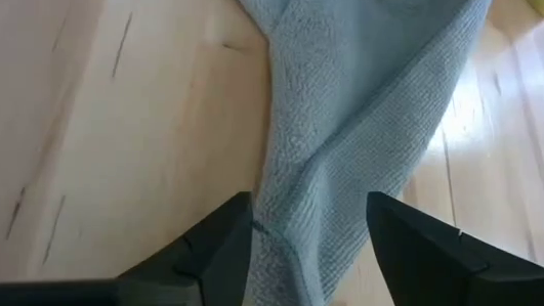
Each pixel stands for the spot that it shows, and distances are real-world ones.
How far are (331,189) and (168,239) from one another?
0.074m

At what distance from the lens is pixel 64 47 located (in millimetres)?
143

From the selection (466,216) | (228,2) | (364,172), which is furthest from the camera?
(466,216)

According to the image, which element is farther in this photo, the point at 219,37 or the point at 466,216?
the point at 466,216

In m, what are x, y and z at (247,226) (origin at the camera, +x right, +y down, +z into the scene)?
(-0.007, 0.020, 0.090)

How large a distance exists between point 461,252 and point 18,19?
0.176 m

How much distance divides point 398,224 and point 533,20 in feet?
1.396

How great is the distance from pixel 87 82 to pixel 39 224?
0.060 metres

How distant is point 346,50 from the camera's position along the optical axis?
0.183 m

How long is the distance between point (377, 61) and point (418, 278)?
0.473 feet

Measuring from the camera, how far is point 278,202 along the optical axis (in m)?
0.140

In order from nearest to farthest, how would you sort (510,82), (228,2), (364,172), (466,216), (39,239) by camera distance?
(39,239) → (364,172) → (228,2) → (466,216) → (510,82)

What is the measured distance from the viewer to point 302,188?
14.2 cm

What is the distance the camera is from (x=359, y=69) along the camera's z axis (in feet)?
0.606

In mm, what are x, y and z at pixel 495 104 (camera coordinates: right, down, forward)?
(195, -42, 278)

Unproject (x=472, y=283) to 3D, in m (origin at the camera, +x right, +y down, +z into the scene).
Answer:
(0.036, 0.023, 0.057)

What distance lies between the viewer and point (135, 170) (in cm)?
14.1

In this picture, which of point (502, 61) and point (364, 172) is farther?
point (502, 61)

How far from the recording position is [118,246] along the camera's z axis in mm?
130

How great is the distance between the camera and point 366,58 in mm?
190

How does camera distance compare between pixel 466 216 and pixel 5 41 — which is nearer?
pixel 5 41

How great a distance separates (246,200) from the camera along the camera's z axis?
3.79 inches

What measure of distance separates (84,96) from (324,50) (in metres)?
0.116
